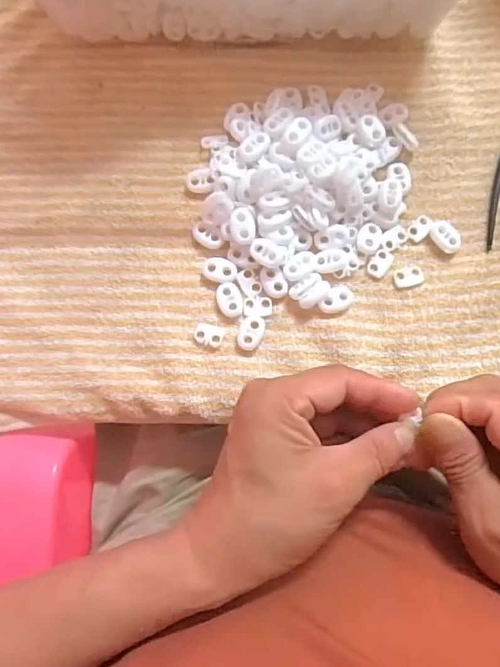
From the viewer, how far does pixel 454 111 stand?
33.6cm

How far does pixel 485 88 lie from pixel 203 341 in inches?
10.29

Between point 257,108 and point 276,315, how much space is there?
0.463ft

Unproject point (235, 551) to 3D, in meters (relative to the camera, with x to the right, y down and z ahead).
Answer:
(-0.007, 0.098, 0.221)

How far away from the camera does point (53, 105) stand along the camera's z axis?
1.123ft

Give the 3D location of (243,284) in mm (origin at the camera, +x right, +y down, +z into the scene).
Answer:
(-4, -31, 316)

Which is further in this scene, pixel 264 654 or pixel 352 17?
pixel 352 17

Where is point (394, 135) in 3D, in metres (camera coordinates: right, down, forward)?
(0.096, -0.131, 0.325)

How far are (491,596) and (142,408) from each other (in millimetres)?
213

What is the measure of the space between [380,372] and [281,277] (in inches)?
3.41

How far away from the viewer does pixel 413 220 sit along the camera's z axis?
0.323 metres

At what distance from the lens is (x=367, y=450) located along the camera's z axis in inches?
9.33

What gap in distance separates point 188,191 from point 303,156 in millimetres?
79

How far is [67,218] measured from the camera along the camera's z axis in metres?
0.327

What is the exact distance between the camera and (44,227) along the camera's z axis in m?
0.326

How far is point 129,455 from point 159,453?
2.3 centimetres

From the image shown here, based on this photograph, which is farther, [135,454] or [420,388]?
[135,454]

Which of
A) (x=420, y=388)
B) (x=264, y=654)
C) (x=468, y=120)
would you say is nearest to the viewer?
(x=264, y=654)

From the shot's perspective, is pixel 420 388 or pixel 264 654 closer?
pixel 264 654

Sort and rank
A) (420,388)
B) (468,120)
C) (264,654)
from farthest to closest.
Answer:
(468,120), (420,388), (264,654)

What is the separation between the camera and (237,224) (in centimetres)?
30.5

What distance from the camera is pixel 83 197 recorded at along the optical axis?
33.0 cm

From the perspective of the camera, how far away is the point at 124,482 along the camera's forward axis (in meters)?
0.351
